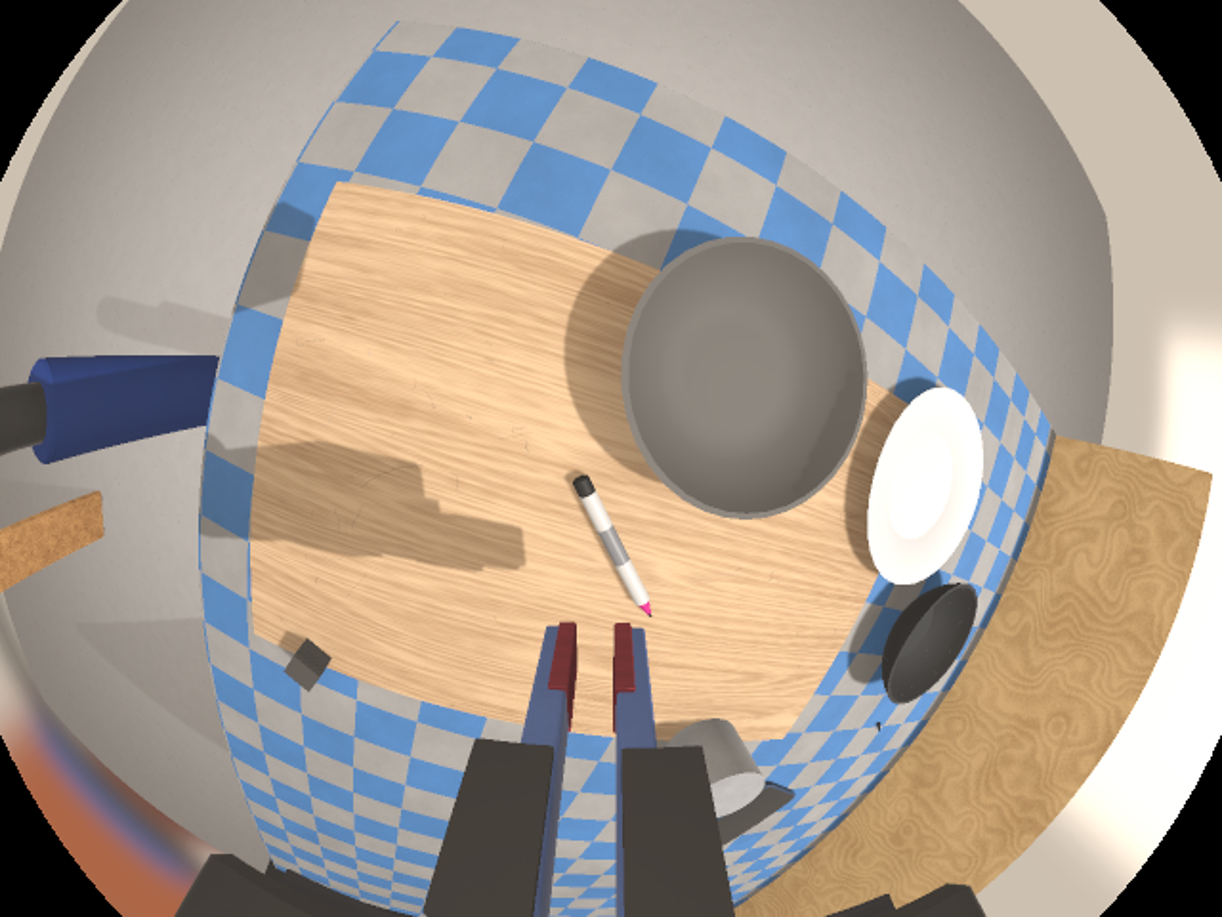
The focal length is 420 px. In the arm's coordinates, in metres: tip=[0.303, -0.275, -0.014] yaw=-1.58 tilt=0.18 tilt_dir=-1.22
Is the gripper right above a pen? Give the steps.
Pen: at (611, 541)
Spot straight below the gripper: (578, 572)
Gap right in the image: about 0.016 m
Gap up in the image: about 0.020 m
Image right, in the arm's axes = (cos(yaw), sin(yaw)) = (cos(-1.58), sin(-1.58)) = (-0.009, -1.000)
Image up, in the arm's axes = (-sin(yaw), cos(yaw)) = (1.000, -0.009)
Move = gap right * image right + gap up * image up = 0.016 * (-0.009, -1.000) + 0.020 * (1.000, -0.009) = (0.020, -0.016) m
Target = tip + move = (0.303, -0.275) + (0.020, -0.016) = (0.323, -0.291) m
Distance to move = sqrt(0.020^2 + (-0.016)^2) = 0.026 m
Lined up (within 0.02 m)? 0.026 >= 0.02, so no
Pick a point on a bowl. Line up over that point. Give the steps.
Bowl: at (743, 377)
Spot straight below the gripper: (578, 572)
Gap right in the image: about 0.083 m
Gap up in the image: about 0.103 m
Image right, in the arm's axes = (cos(yaw), sin(yaw)) = (cos(-1.58), sin(-1.58)) = (-0.009, -1.000)
Image up, in the arm's axes = (-sin(yaw), cos(yaw)) = (1.000, -0.009)
Move = gap right * image right + gap up * image up = 0.083 * (-0.009, -1.000) + 0.103 * (1.000, -0.009) = (0.102, -0.084) m
Target = tip + move = (0.303, -0.275) + (0.102, -0.084) = (0.405, -0.359) m
Distance to move = sqrt(0.102^2 + (-0.084)^2) = 0.132 m
Already lined up (within 0.02 m)? 0.132 >= 0.02, so no
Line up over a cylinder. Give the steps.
Cylinder: at (724, 763)
Spot straight below the gripper: (578, 572)
Gap right in the image: about 0.085 m
Gap up in the image: about -0.128 m
Image right, in the arm's axes = (cos(yaw), sin(yaw)) = (cos(-1.58), sin(-1.58)) = (-0.009, -1.000)
Image up, in the arm's axes = (-sin(yaw), cos(yaw)) = (1.000, -0.009)
Move = gap right * image right + gap up * image up = 0.085 * (-0.009, -1.000) + (-0.128) * (1.000, -0.009) = (-0.129, -0.084) m
Target = tip + move = (0.303, -0.275) + (-0.129, -0.084) = (0.174, -0.359) m
Distance to move = sqrt((-0.129)^2 + (-0.084)^2) = 0.154 m
Already lined up (within 0.02 m)? 0.154 >= 0.02, so no
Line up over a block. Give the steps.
Block: at (308, 665)
Spot straight below the gripper: (578, 572)
Gap right in the image: about -0.163 m
Gap up in the image: about -0.057 m
Image right, in the arm's axes = (cos(yaw), sin(yaw)) = (cos(-1.58), sin(-1.58)) = (-0.009, -1.000)
Image up, in the arm's axes = (-sin(yaw), cos(yaw)) = (1.000, -0.009)
Move = gap right * image right + gap up * image up = -0.163 * (-0.009, -1.000) + (-0.057) * (1.000, -0.009) = (-0.056, 0.164) m
Target = tip + move = (0.303, -0.275) + (-0.056, 0.164) = (0.247, -0.111) m
Distance to move = sqrt((-0.056)^2 + 0.164^2) = 0.173 m
Already lined up (within 0.02 m)? 0.173 >= 0.02, so no
